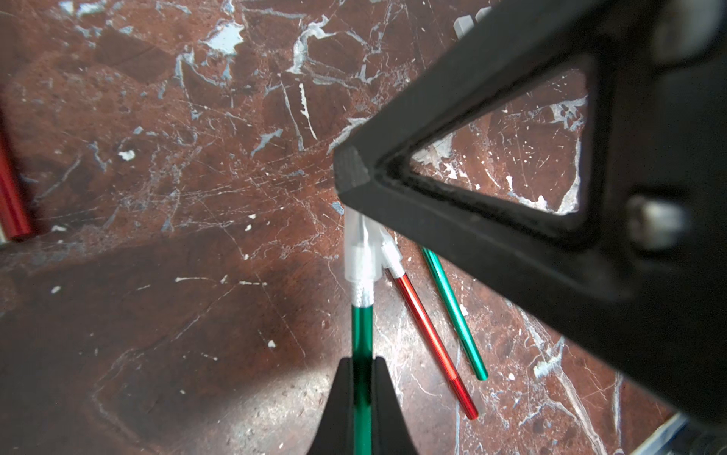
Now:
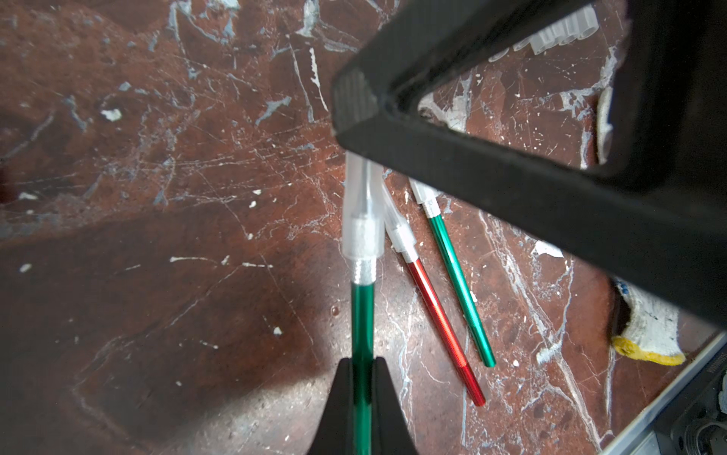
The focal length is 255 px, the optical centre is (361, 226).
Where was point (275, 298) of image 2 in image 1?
[269, 313]
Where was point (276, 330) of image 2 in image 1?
[270, 343]
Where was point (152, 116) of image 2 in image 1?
[161, 154]
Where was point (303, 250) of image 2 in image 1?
[295, 268]
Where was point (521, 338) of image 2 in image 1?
[516, 351]
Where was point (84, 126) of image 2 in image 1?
[104, 166]
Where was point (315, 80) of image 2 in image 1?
[304, 112]
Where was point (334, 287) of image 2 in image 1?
[325, 302]
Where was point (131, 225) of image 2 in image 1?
[143, 250]
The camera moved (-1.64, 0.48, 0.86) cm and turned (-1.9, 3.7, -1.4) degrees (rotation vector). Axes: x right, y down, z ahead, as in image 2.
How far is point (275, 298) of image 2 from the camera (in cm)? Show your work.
Same point in image 1: (269, 313)
Lens distortion: small
With the camera's turn undone = (269, 313) rotated by (1.9, -3.7, 1.4) degrees = (249, 303)
Parallax in x = 249 - 275 = -26 px
Pixels from centre = 249 - 361 = -112 px
Depth = (focal length · move right - pixels from centre · move ahead) / parallax = (255 · (-1.64) - (-112) · 0.86) / (-26) = (-418.2 - (-96.32)) / (-26) = -321.88 / (-26) = 12.4 cm
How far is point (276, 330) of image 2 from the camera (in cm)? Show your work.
Same point in image 1: (270, 343)
Lens distortion: small
With the camera's turn undone = (270, 343) rotated by (1.9, -3.7, 1.4) degrees = (250, 333)
Parallax in x = 250 - 276 = -26 px
Pixels from centre = 250 - 361 = -111 px
Depth = (focal length · move right - pixels from centre · move ahead) / parallax = (255 · (-1.64) - (-111) · 0.86) / (-26) = (-418.2 - (-95.46)) / (-26) = -322.74 / (-26) = 12.4 cm
